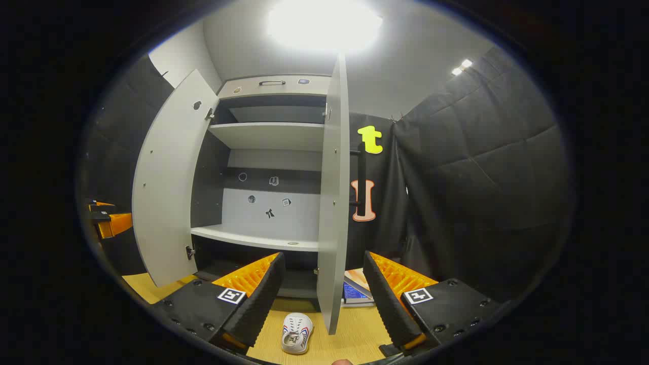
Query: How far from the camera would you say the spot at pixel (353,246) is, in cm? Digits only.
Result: 102.2
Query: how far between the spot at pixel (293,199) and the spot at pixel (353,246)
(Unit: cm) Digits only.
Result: 58.8
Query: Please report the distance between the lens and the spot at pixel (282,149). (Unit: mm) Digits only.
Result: 770
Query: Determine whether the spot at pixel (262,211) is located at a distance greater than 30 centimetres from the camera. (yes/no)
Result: Yes
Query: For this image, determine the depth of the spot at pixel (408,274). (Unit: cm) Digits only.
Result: 9.3
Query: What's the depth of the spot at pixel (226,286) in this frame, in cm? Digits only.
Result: 7.2
